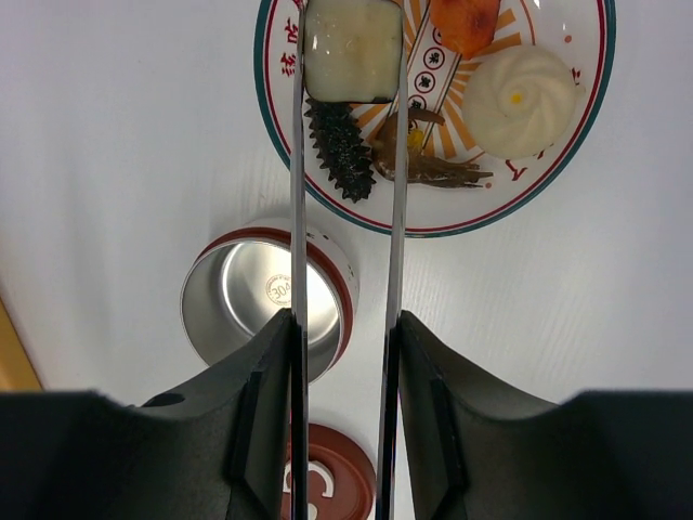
Between the plate at <476, 217> and the white bun at <520, 98>, the object deeper in the scene is the plate.
Point <425, 475> lies at roughly 9 centimeters from the camera.
The z-distance from the camera to the lunch box at <244, 314> is 33 centimeters.
Of point <22, 25> and point <263, 412>, the camera is farther from point <22, 25>.
Seen from the camera, point <469, 37> lies at a depth of 23 centimeters.
